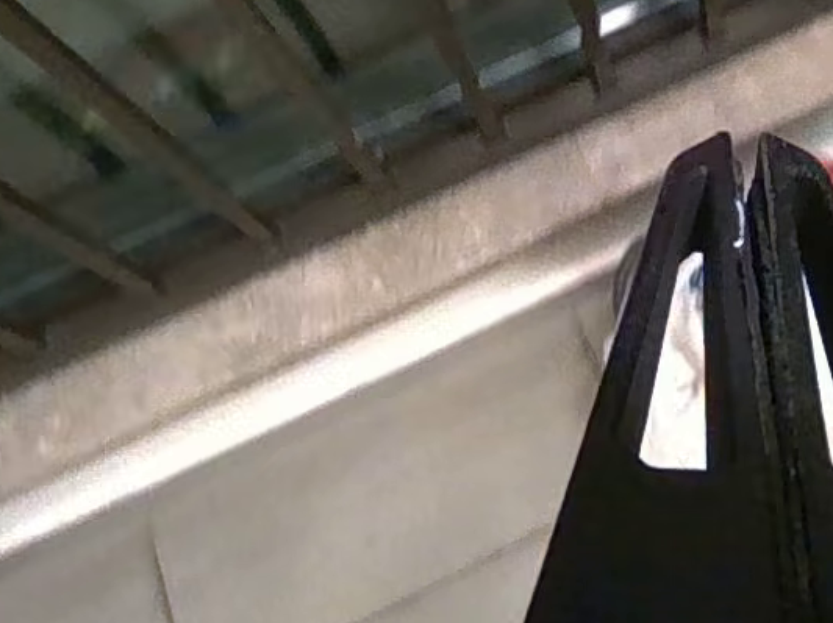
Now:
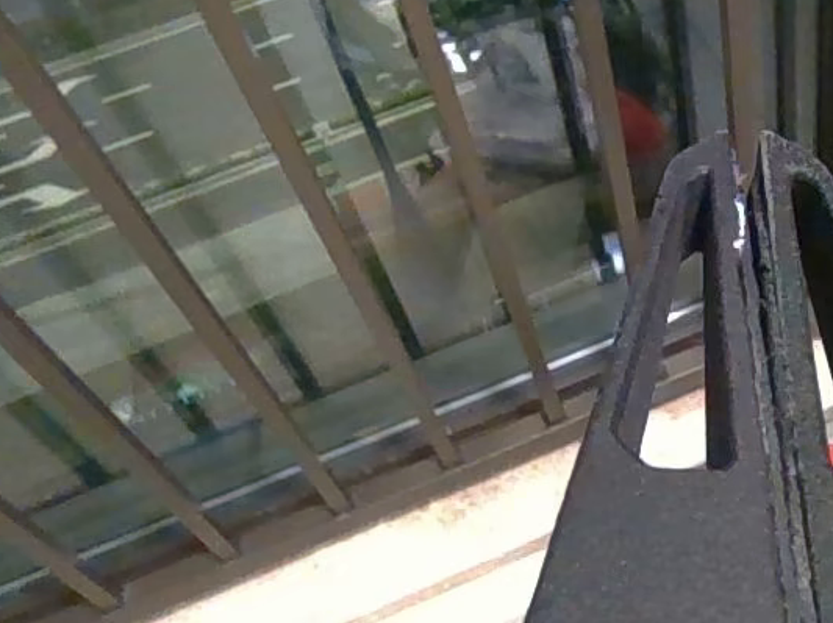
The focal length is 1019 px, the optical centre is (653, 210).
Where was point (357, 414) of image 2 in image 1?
[268, 145]
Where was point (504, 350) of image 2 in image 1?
[428, 66]
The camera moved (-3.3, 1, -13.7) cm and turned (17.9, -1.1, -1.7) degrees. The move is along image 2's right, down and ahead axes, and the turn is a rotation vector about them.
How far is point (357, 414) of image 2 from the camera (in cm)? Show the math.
Same point in image 1: (268, 145)
Lens distortion: small
Corrected for the turn = (268, 145) rotated by (-17.9, 1.1, 1.7) degrees = (277, 456)
Shift in x = 277 - 357 = -80 px
Pixels from centre = 277 - 653 = -376 px
Depth = (focal length * move right - pixels from centre * move ahead) / shift = (1019 * (-3.3) - (-376) * (-13.7)) / (-80) = (-3362.7 - 5151.2) / (-80) = -8513.9 / (-80) = 106.4 cm
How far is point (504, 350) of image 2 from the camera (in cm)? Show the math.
Same point in image 1: (428, 66)
Lens distortion: small
Corrected for the turn = (428, 66) rotated by (-17.9, 1.1, 1.7) degrees = (447, 381)
Shift in x = 447 - 504 = -57 px
Pixels from centre = 447 - 653 = -206 px
Depth = (focal length * move right - pixels from centre * move ahead) / shift = (1019 * (-3.3) - (-206) * (-13.7)) / (-57) = (-3362.7 - 2822.2) / (-57) = -6184.9 / (-57) = 108.5 cm
